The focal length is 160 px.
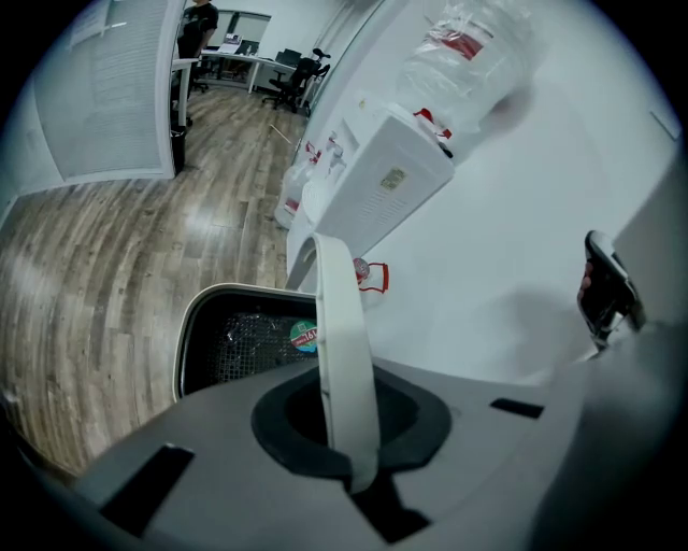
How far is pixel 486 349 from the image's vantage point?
1.003ft

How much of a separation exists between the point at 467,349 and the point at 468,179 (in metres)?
0.467

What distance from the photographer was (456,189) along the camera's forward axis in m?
0.385

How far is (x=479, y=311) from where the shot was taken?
0.333m

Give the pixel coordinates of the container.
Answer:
(242, 345)

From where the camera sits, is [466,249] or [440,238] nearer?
[466,249]

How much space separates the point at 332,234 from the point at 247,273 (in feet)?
1.724

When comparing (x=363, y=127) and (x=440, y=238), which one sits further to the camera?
(x=440, y=238)

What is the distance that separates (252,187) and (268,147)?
738mm

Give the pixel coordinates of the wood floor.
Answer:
(98,270)

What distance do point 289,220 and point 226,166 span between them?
82.4 centimetres

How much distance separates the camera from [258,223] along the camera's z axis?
938mm

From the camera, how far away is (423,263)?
490mm

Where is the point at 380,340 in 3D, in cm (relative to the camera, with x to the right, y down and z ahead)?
(15.0, 26.3, 62.6)

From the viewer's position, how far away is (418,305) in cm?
49.6

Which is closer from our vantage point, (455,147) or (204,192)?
(455,147)

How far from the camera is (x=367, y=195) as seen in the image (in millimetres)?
430

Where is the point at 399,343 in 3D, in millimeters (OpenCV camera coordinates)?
(203, 245, 543)

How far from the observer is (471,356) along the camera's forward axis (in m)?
0.335
